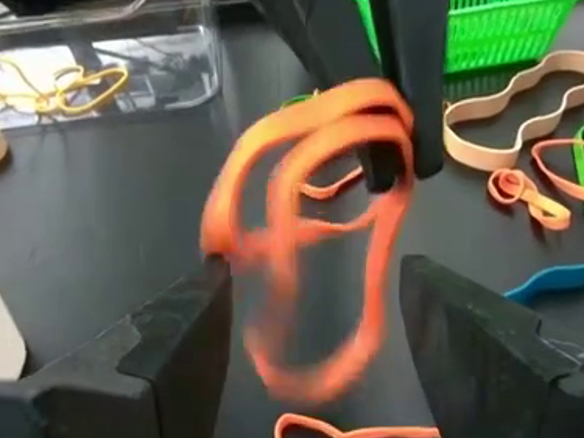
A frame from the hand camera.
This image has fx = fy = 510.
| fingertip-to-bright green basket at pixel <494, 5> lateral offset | Right: 14.4 centimeters. |
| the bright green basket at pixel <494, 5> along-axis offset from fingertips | 27.6 centimeters. |
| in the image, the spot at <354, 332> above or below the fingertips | Below. |
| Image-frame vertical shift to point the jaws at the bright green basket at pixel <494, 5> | Up. |
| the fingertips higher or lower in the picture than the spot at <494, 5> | Lower. |
